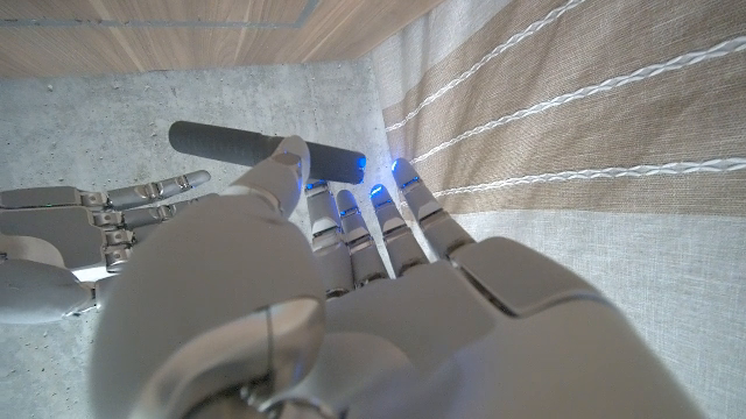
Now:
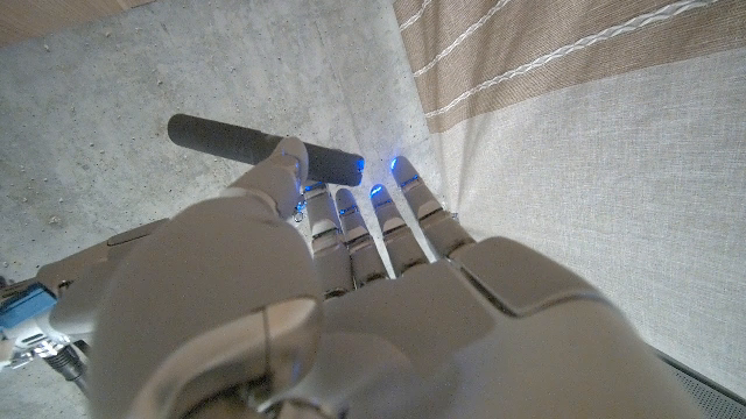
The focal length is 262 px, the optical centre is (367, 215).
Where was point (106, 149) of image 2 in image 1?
[75, 186]
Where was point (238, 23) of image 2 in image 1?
[243, 100]
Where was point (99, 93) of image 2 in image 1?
[88, 134]
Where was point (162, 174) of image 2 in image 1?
hidden
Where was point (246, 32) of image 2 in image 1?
[249, 107]
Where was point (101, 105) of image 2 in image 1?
[87, 145]
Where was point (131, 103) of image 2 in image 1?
[118, 147]
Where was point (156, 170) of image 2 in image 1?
hidden
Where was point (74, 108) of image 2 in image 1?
[55, 143]
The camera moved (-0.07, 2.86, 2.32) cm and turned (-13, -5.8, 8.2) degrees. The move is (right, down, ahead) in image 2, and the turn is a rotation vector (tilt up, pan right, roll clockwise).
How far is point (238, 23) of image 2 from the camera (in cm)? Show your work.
Same point in image 1: (243, 100)
Lens distortion: small, but non-square pixels can throw off triangulation
Depth by eye ~ 56.1 cm
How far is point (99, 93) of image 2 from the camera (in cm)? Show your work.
Same point in image 1: (88, 134)
Lens distortion: small, but non-square pixels can throw off triangulation
Depth by eye ~ 50.2 cm
